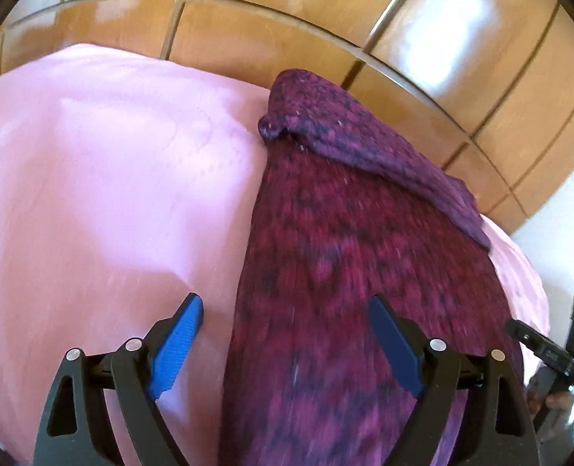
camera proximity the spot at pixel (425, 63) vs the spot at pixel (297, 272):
spot at pixel (297, 272)
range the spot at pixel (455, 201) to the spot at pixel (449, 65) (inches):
14.1
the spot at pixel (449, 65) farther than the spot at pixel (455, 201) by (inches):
2.5
